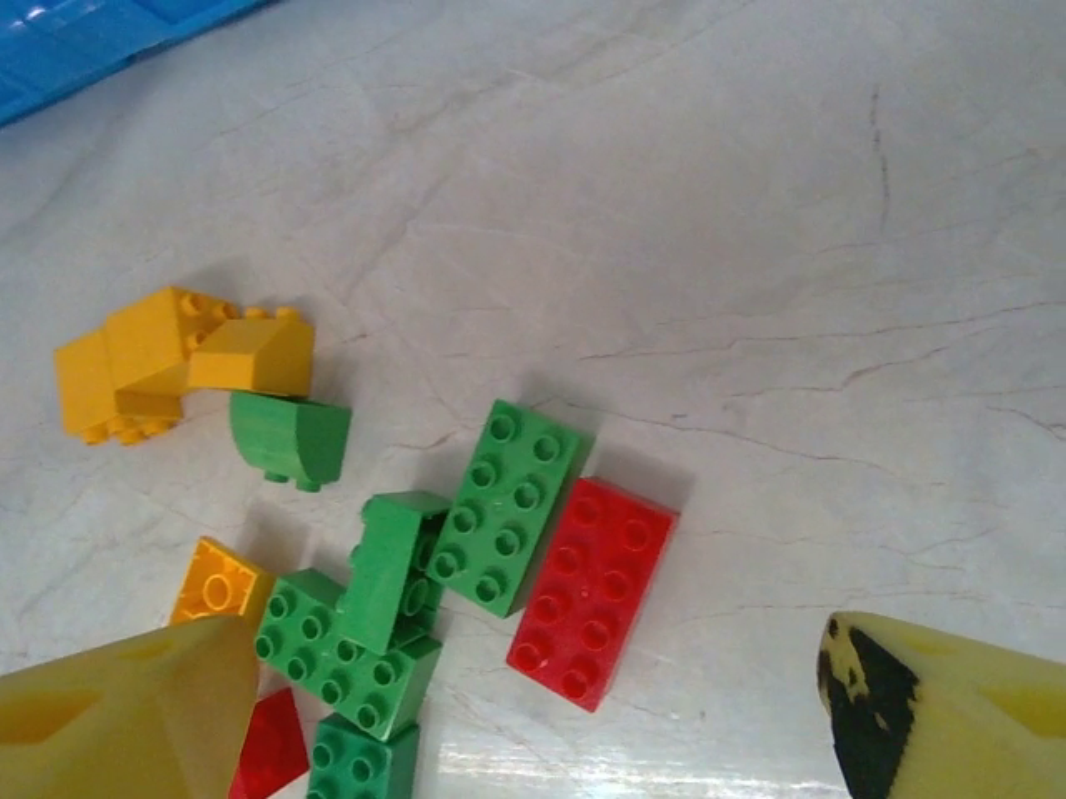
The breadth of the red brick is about 3 cm.
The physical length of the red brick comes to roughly 6 cm.
